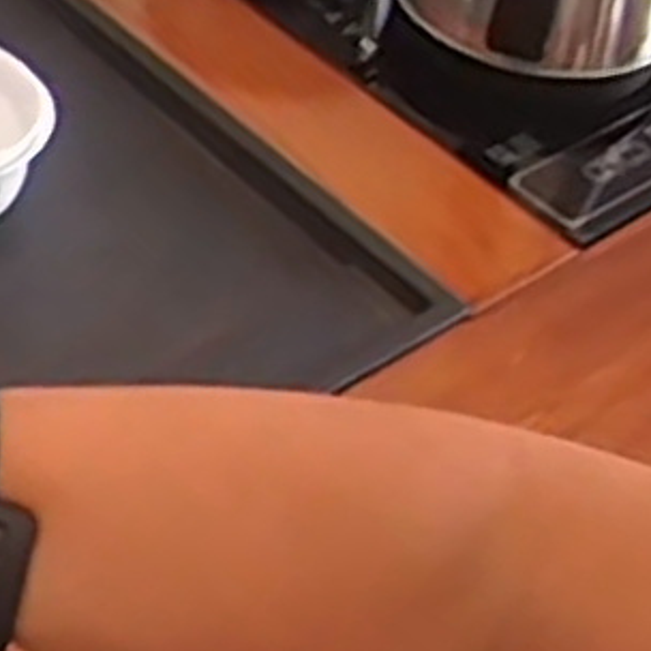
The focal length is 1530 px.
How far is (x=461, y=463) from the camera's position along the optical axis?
343 mm

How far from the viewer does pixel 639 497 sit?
1.092 feet

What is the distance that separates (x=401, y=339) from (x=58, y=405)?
22.0 cm

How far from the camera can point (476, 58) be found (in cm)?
60.0

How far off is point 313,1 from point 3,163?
170 millimetres

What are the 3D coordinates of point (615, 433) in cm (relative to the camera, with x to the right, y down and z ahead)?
(9.9, 3.6, 54.1)

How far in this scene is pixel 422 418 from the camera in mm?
359

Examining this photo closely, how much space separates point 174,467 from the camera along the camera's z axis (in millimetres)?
341

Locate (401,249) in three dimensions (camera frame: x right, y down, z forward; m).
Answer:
(0.028, -0.028, 0.565)

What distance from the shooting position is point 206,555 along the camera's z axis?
33.6cm

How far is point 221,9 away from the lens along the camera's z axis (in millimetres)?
653

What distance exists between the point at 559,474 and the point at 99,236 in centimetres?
28.3

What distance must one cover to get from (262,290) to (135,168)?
0.241 ft

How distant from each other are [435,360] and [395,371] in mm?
15

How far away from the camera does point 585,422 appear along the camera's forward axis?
1.772 ft

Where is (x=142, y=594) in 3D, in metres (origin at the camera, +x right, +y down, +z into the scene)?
(-0.040, 0.059, 0.339)

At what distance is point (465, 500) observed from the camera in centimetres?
33.4
